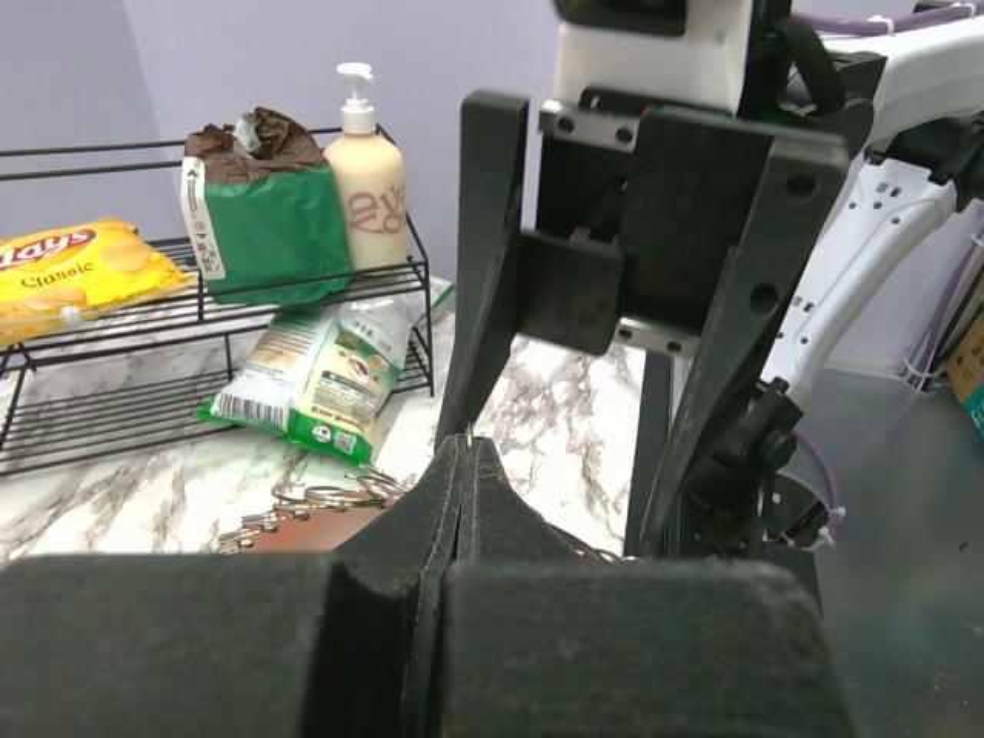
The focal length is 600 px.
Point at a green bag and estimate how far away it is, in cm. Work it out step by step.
Position in the image: (265, 222)
Edge pixels: (188, 228), (338, 192)
Span in pixels = √((338 − 188)² + (228 − 192)²) = 154 px
True span ≈ 13.0 cm
Depth = focal length × true span ÷ span in pixels = 600 × 13.0 ÷ 154 = 50.6 cm
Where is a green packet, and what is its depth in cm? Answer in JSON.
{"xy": [323, 369], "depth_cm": 57.4}
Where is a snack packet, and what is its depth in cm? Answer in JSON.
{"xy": [66, 277], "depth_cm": 51.2}
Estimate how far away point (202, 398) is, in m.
0.665
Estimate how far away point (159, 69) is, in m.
0.785
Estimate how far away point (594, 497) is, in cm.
57.5
